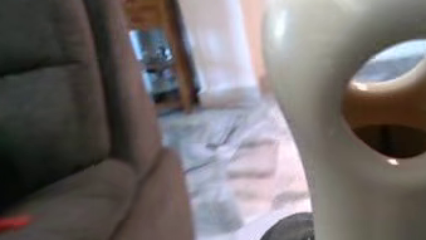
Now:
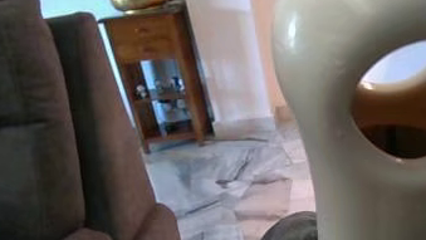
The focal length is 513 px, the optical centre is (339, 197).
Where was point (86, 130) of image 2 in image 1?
[109, 73]
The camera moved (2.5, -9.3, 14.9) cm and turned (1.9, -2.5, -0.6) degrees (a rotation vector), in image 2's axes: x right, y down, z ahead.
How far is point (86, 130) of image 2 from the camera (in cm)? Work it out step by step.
In image 1: (109, 73)
Lens distortion: small
Corrected for the turn = (109, 73) rotated by (-1.9, 2.5, 0.6) degrees = (138, 91)
Disparity in x = 138 - 86 = 52 px
Pixels from centre = 138 - 339 = -201 px
Depth = (focal length · move right - pixels from centre · move ahead) / disparity = (513 · 2.5 - (-201) · 14.9) / 52 = (1282.5 - (-2994.9)) / 52 = 4277.4 / 52 = 82.3 cm
